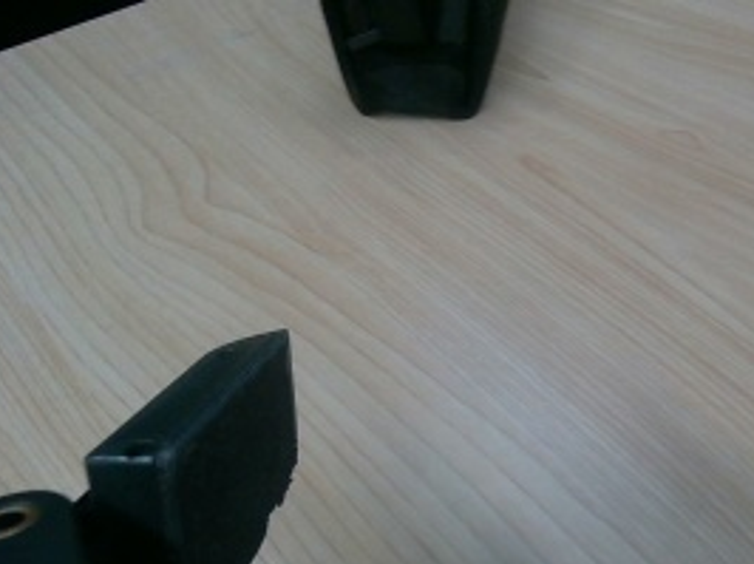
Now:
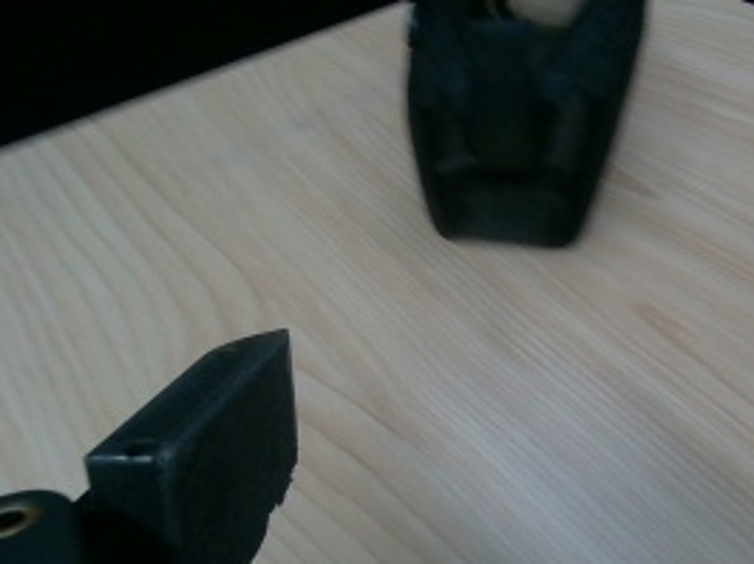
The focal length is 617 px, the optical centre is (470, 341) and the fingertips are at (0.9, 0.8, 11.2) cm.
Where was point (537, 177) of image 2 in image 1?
[434, 50]
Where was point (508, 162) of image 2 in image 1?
[408, 35]
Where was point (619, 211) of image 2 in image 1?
[513, 89]
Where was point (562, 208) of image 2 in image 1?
[460, 82]
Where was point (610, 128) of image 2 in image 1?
[500, 12]
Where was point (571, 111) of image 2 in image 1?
out of view
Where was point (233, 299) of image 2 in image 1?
[185, 166]
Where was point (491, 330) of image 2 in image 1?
[404, 183]
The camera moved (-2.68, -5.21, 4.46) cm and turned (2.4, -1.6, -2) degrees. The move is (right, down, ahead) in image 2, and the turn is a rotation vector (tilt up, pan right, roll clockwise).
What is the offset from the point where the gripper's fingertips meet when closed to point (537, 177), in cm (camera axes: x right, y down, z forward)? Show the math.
Match in image 1: (434, 50)
Lens distortion: small
Without the rotation = (434, 50) rotated by (-2.4, 1.6, 2) degrees = (461, 81)
Disparity in y = 81 - 177 = -96 px
Pixels from centre = 81 - 341 = -260 px
Depth = (focal length * move down - pixels from centre * move ahead) / disparity = (617 * (-5.21) - (-260) * 4.46) / (-96) = (-3214.57 - (-1159.6)) / (-96) = -2054.97 / (-96) = 21.4 cm
Right of the camera = (x - centre x) * depth / focal length = (537 - 470) * 21.4 / 617 = 2.3 cm
Down from the camera = (y - centre y) * depth / focal length = (177 - 341) * 21.4 / 617 = -5.7 cm
From the fingertips = (right, down, depth) - fingertips = (2.3, -5.7, 21.4) - (0.9, 0.8, 11.2) = (1.4, -6.5, 10.2) cm
Would closing now pinch that exact spot? no
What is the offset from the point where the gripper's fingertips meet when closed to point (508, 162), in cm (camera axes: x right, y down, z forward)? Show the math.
Match in image 1: (408, 35)
Lens distortion: small
Without the rotation = (408, 35) rotated by (-2.4, 1.6, 2) degrees = (436, 66)
Disparity in y = 66 - 162 = -96 px
Pixels from centre = 66 - 341 = -275 px
Depth = (focal length * move down - pixels from centre * move ahead) / disparity = (617 * (-5.21) - (-275) * 4.46) / (-96) = (-3214.57 - (-1226.5)) / (-96) = -1988.07 / (-96) = 20.7 cm
Right of the camera = (x - centre x) * depth / focal length = (508 - 470) * 20.7 / 617 = 1.3 cm
Down from the camera = (y - centre y) * depth / focal length = (162 - 341) * 20.7 / 617 = -6.0 cm
From the fingertips = (right, down, depth) - fingertips = (1.3, -6.0, 20.7) - (0.9, 0.8, 11.2) = (0.4, -6.8, 9.5) cm
Would closing now pinch that exact spot? no
